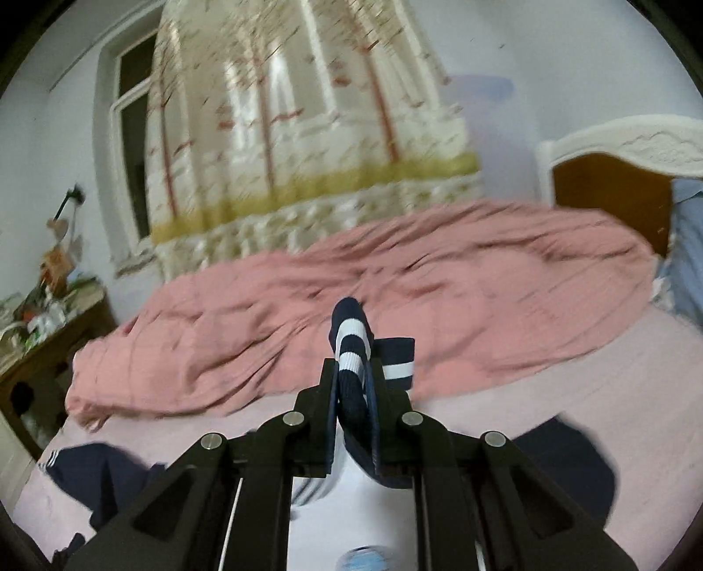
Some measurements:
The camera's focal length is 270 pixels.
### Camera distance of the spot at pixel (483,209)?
57.0 cm

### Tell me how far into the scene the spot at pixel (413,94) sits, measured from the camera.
80.2 cm

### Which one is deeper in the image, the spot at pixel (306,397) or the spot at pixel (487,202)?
the spot at pixel (487,202)

